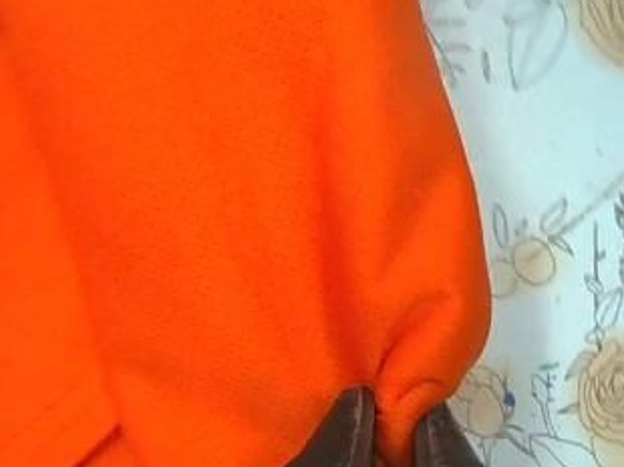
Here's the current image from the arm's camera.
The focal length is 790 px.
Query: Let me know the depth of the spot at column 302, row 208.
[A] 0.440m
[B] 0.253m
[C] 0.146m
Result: C
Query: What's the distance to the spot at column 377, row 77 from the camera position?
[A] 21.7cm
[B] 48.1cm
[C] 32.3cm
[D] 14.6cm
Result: D
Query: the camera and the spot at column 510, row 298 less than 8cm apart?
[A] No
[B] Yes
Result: A
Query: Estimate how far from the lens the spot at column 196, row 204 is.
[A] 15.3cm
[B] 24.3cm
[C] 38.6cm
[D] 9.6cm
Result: A
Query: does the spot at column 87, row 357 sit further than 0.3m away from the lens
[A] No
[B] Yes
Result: A
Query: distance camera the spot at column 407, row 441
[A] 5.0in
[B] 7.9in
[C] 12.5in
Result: A
